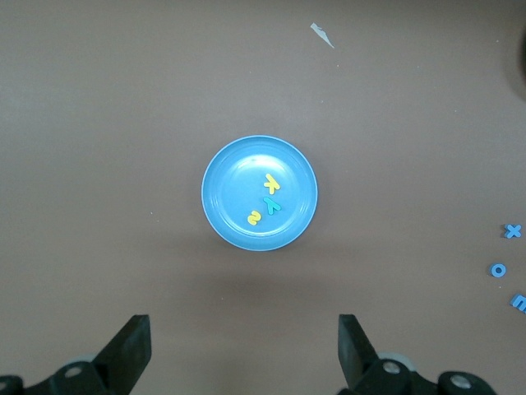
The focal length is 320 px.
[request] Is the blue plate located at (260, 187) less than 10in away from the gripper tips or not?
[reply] No
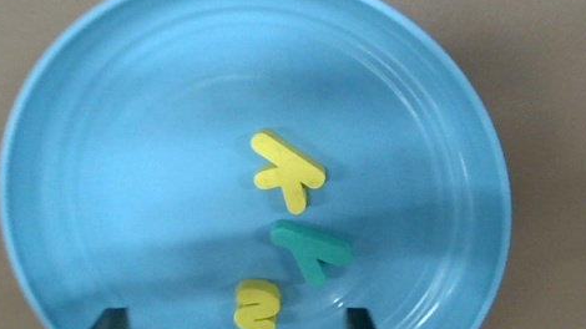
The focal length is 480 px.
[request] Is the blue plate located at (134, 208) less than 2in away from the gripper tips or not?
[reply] No
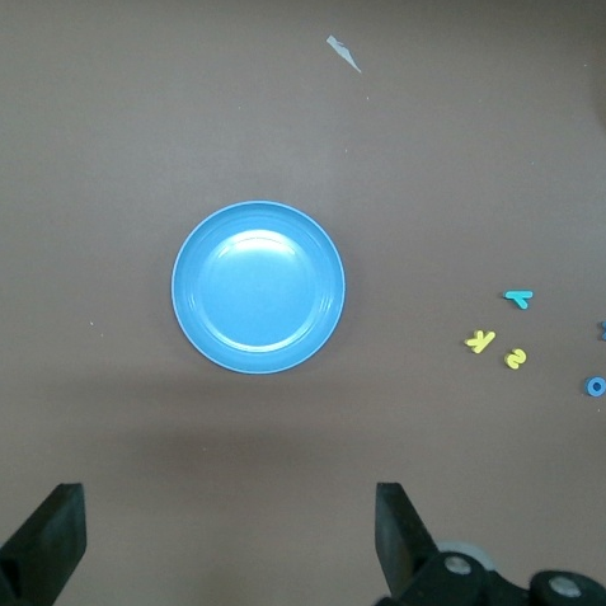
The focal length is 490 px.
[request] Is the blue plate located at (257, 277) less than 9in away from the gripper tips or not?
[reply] No
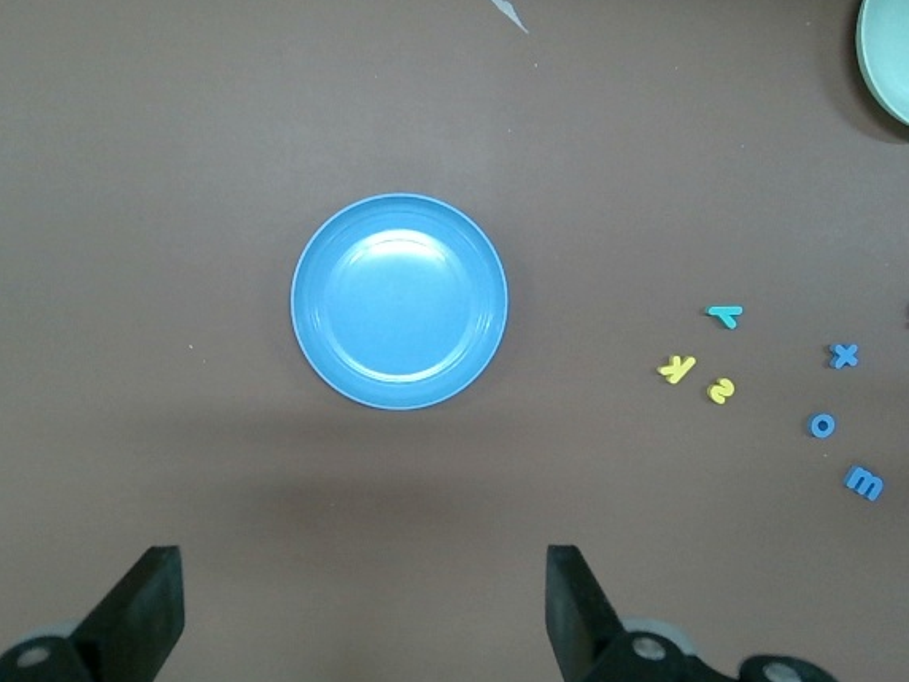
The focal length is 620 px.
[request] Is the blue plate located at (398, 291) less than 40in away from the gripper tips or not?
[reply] Yes
